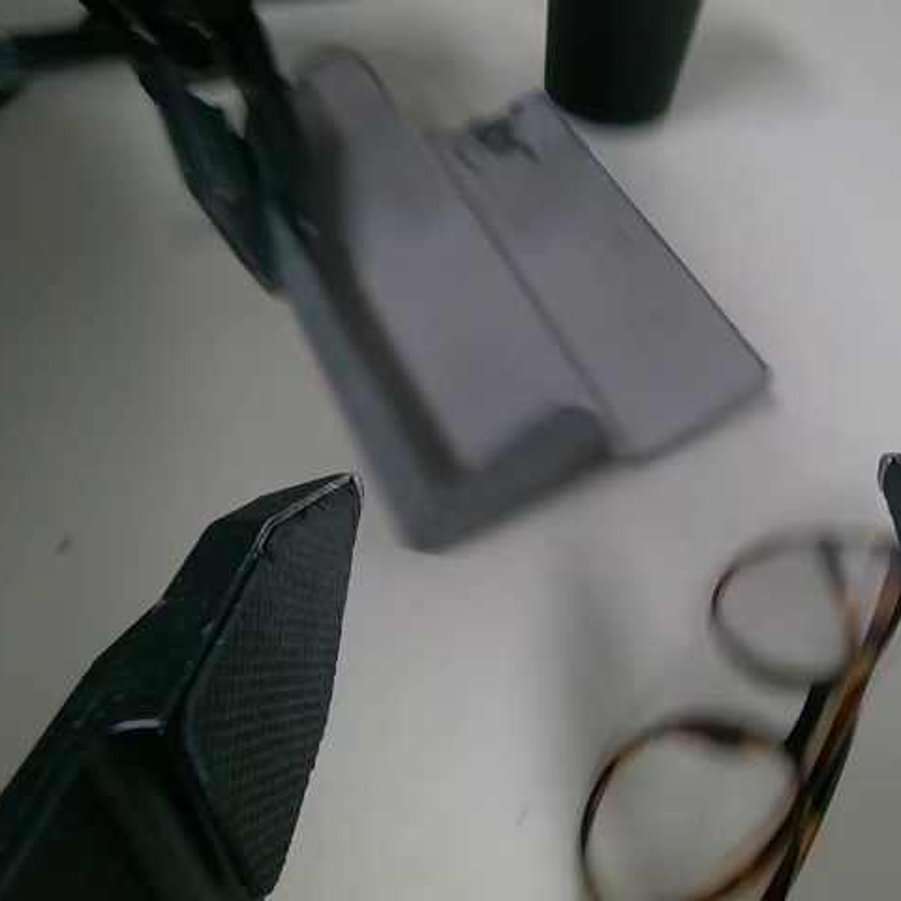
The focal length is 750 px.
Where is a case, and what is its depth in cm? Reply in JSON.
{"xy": [524, 303], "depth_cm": 21.6}
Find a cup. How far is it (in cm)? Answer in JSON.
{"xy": [620, 53], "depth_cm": 29.7}
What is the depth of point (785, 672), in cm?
19.0
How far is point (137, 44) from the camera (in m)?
0.20
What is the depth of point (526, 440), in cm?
19.7
